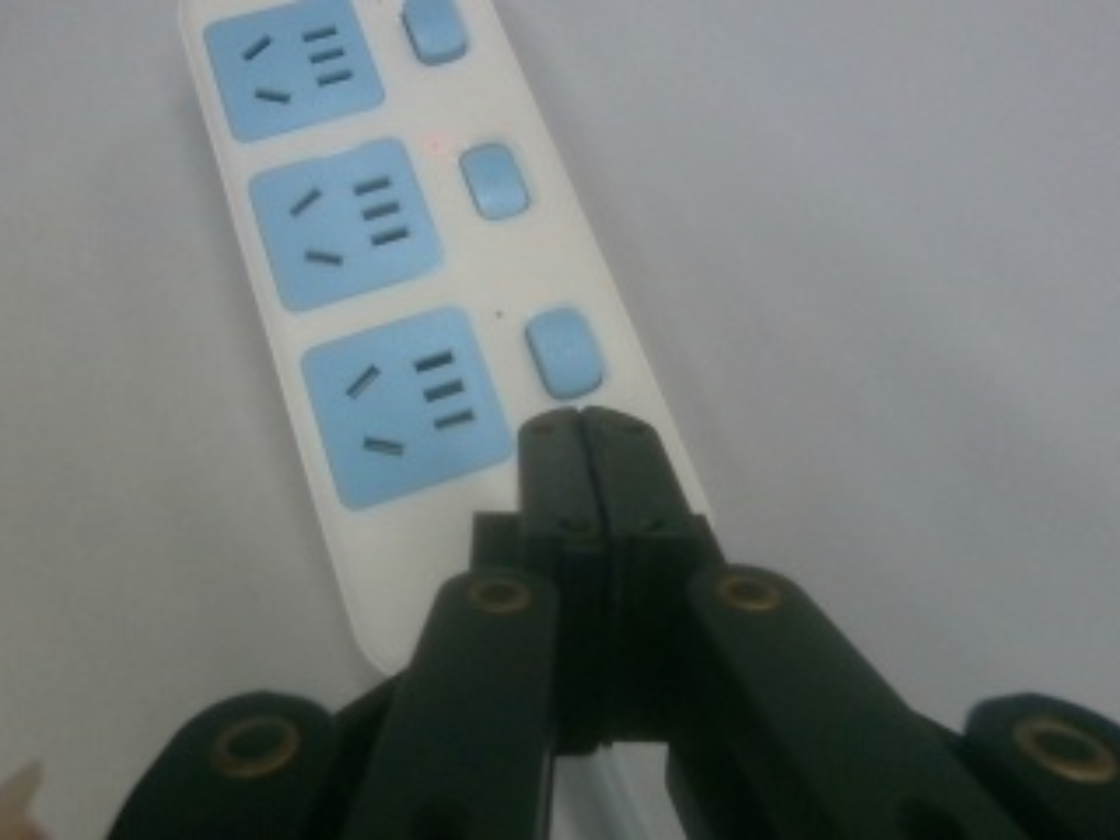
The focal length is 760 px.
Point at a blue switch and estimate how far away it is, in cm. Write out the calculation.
Pixel: (558, 334)
Edge pixels: (536, 364), (592, 343)
Span in pixels = √((592 - 536)² + (364 - 343)²) = 60 px
Actual span ≈ 1.2 cm
Depth = focal length × actual span / span in pixels = 760 × 1.2 / 60 = 15.2 cm
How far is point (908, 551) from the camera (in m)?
0.17
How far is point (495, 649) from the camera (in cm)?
6.5
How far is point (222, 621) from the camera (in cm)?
16.4
